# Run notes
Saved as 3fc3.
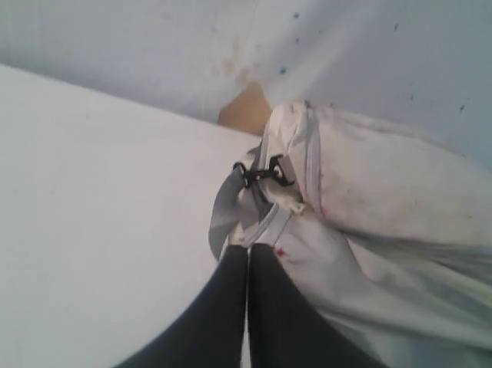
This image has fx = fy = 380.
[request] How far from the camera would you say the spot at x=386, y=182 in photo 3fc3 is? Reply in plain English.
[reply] The spot at x=386, y=182 in photo 3fc3 is at a depth of 527 millimetres.
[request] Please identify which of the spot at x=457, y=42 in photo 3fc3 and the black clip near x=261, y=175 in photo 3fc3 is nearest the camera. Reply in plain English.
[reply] Of the spot at x=457, y=42 in photo 3fc3 and the black clip near x=261, y=175 in photo 3fc3, nearest the camera position is the black clip near x=261, y=175 in photo 3fc3.
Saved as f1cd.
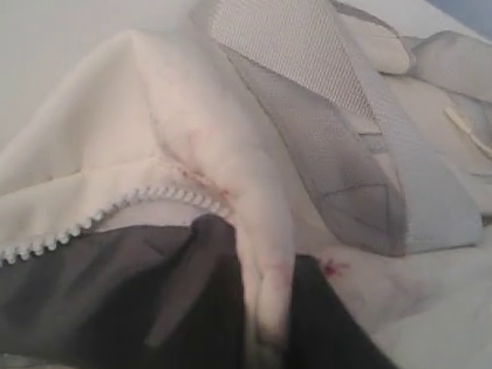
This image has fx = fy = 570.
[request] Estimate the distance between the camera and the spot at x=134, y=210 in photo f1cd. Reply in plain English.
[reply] The distance from the camera to the spot at x=134, y=210 in photo f1cd comes out to 193 millimetres.
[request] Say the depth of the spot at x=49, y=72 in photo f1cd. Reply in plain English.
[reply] The photo places the spot at x=49, y=72 in photo f1cd at a depth of 221 millimetres.
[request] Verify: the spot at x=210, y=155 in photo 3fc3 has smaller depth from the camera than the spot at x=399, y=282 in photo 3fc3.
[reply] no
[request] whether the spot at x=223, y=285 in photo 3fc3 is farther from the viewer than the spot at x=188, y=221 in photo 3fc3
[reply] no
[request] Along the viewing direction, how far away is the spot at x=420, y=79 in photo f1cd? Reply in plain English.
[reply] Measured from the camera, the spot at x=420, y=79 in photo f1cd is 362 millimetres away.
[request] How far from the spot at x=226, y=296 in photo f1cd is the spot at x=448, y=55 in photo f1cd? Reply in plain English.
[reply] Measured in 3D, the distance from the spot at x=448, y=55 in photo f1cd to the spot at x=226, y=296 in photo f1cd is 308 millimetres.
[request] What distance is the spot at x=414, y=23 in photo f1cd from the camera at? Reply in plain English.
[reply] Measured from the camera, the spot at x=414, y=23 in photo f1cd is 409 millimetres away.
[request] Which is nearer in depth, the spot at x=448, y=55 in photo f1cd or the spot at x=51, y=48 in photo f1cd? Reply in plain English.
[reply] Comparing the spot at x=448, y=55 in photo f1cd and the spot at x=51, y=48 in photo f1cd, the smaller distance from the camera belongs to the spot at x=51, y=48 in photo f1cd.
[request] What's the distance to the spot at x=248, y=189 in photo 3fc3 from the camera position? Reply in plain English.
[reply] The spot at x=248, y=189 in photo 3fc3 appears at a camera distance of 571 millimetres.
